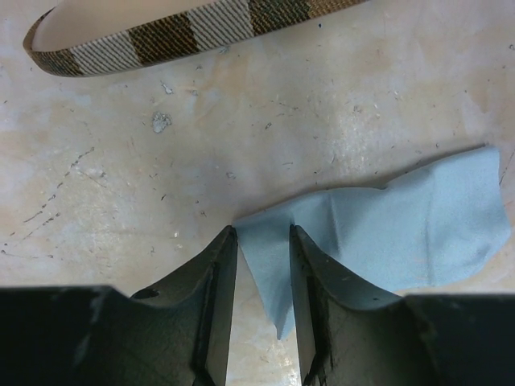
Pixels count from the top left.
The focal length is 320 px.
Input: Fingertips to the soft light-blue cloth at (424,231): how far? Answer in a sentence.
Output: Measured at the fingertips, my distance to the soft light-blue cloth at (424,231) is 3.2 in.
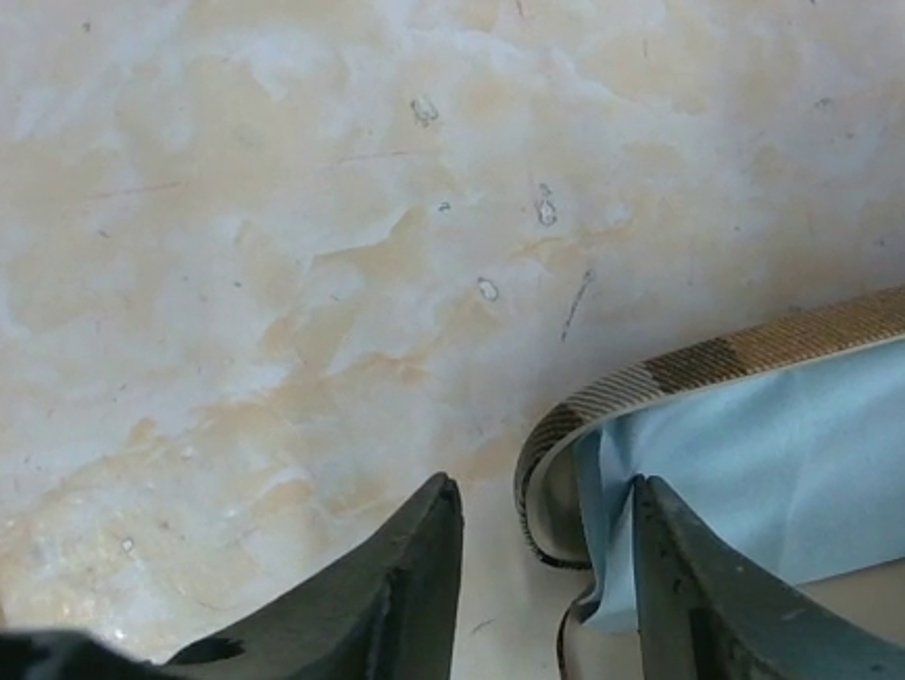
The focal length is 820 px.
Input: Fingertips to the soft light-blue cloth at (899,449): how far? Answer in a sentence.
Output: Measured at the fingertips, my distance to the soft light-blue cloth at (899,449) is 3.3 in.
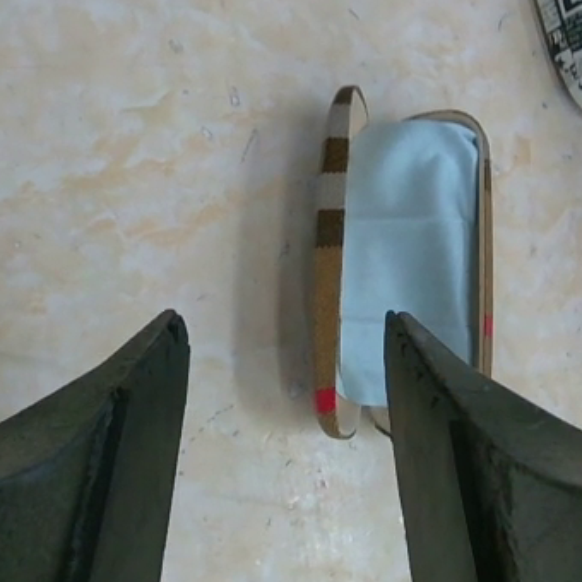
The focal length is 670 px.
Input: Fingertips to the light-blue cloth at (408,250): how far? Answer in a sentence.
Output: Measured at the fingertips, my distance to the light-blue cloth at (408,250) is 7.1 in.
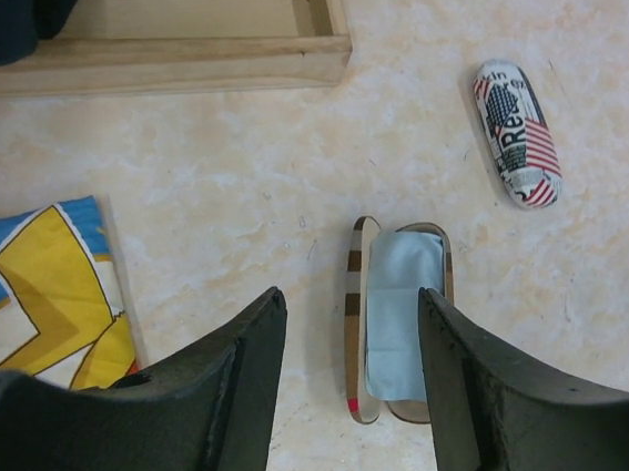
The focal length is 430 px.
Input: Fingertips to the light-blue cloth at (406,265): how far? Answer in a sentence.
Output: Measured at the fingertips, my distance to the light-blue cloth at (406,265) is 8.4 in.
